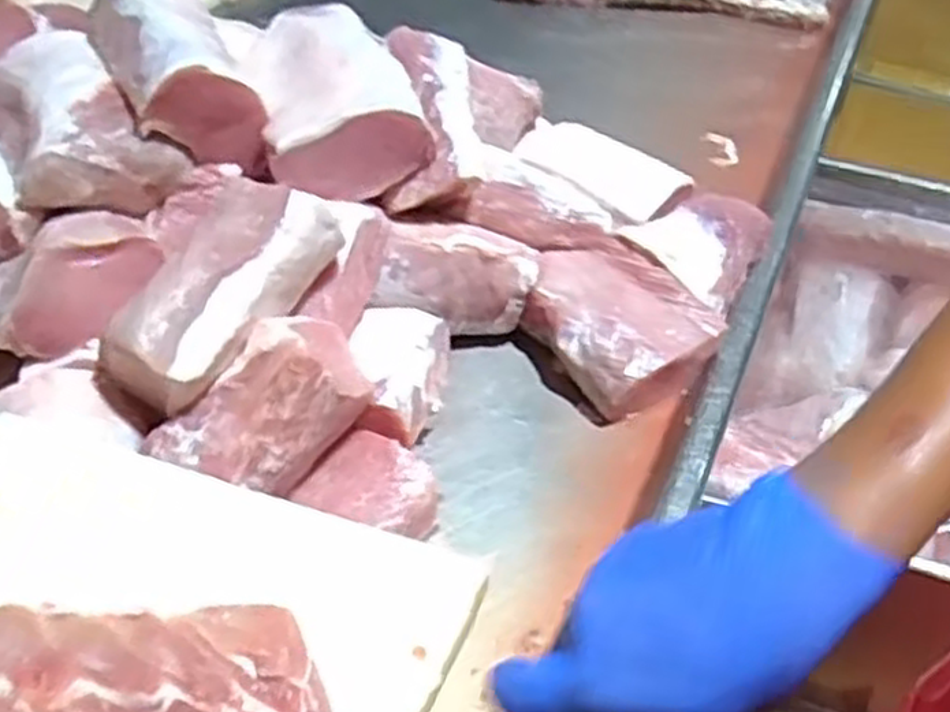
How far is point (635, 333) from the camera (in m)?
0.829
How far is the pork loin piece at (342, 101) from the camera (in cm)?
78.9
